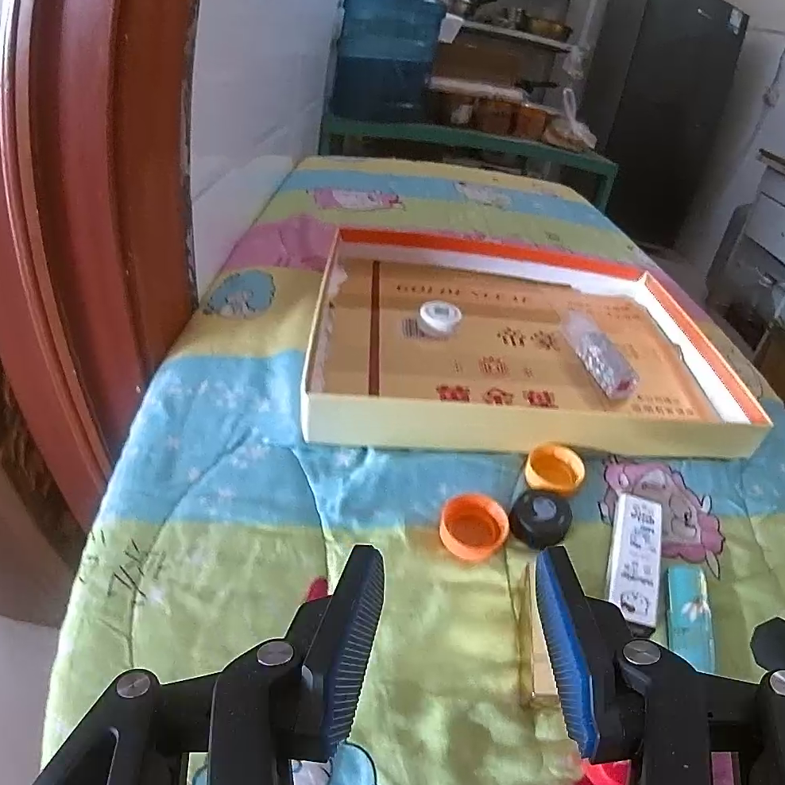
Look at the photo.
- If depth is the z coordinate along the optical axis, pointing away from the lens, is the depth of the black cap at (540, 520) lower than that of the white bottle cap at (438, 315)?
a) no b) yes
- b) yes
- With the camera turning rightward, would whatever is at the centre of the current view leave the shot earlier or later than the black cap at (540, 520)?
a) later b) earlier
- b) earlier
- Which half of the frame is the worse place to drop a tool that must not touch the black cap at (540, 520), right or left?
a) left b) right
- b) right
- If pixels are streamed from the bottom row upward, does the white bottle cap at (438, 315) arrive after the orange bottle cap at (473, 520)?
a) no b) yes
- b) yes
